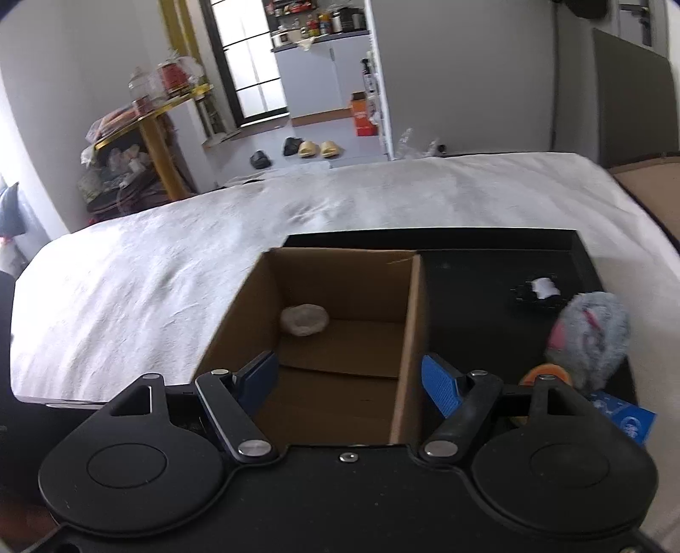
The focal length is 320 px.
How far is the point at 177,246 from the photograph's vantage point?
1.742ft

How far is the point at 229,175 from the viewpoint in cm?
187.2

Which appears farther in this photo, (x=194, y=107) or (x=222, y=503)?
(x=194, y=107)

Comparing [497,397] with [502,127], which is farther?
[502,127]

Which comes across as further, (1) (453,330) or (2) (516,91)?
(2) (516,91)

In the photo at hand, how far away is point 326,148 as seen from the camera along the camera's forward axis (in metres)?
1.725

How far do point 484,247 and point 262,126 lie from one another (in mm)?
2824

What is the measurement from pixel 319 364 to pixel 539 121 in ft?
5.279

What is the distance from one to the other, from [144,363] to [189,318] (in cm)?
8.8

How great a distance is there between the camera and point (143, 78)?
826 millimetres

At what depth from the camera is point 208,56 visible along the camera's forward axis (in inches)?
87.04

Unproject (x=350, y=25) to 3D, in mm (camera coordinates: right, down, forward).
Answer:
(9, -2023, 1917)

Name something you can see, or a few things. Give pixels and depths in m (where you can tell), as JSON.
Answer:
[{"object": "blue card", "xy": [629, 419]}, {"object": "small white scrap", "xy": [544, 286], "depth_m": 0.289}, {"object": "white bedcover", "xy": [149, 276], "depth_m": 0.483}, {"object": "open cardboard box", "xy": [415, 323], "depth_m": 0.186}, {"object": "black tray", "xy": [489, 255], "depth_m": 0.361}]

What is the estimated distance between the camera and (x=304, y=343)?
303mm

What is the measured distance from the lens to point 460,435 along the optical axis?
0.060 meters

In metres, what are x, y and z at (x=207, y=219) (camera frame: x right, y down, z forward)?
(-0.283, -0.121, 0.582)

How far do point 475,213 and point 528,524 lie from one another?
1.510ft

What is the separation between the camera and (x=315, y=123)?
2.350m
